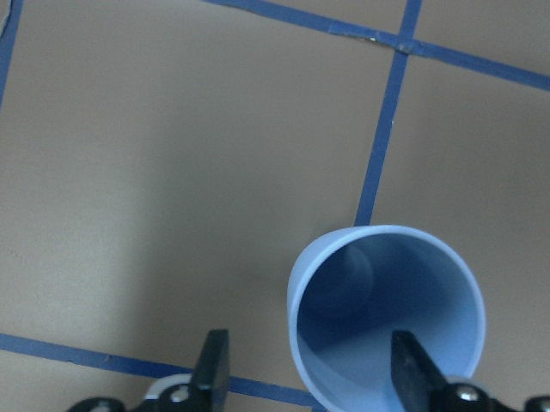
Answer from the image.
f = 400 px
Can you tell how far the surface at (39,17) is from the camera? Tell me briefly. Around 9.7 inches.
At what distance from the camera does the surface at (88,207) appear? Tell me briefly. Estimated at 9.8 inches.
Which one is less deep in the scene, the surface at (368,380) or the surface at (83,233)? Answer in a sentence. It's the surface at (368,380).
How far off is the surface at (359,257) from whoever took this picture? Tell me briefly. Estimated at 10.3 inches.
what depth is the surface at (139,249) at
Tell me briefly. Approximately 9.9 inches.
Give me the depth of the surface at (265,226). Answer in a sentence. I'd estimate 10.1 inches.
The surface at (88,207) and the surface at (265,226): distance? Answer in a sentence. My estimate is 4.4 inches.
